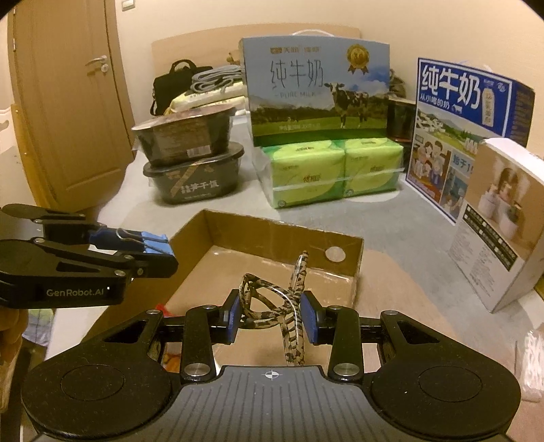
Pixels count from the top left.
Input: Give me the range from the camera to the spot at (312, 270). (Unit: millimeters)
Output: 317 millimeters
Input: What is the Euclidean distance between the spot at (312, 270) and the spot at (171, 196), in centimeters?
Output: 31.7 centimeters
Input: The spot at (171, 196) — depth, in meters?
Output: 0.472 meters
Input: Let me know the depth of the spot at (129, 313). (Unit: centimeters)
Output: 23.3 centimeters
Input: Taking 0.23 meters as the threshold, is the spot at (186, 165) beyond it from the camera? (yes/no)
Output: yes
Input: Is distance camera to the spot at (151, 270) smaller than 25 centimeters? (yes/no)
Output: yes
